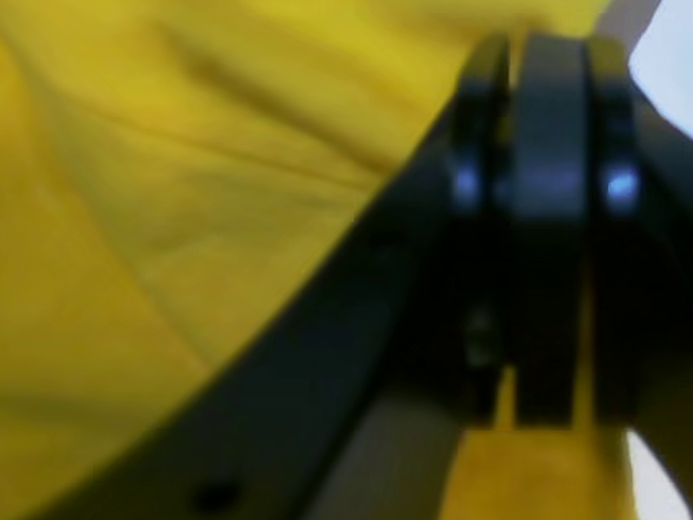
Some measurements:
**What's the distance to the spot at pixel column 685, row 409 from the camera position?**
About 86 mm.

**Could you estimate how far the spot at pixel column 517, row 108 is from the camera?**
About 92 mm.

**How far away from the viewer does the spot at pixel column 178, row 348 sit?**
About 189 mm.

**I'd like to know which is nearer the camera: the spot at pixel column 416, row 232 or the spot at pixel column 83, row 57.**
The spot at pixel column 416, row 232.

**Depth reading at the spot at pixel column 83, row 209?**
About 192 mm.

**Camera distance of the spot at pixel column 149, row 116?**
About 188 mm.

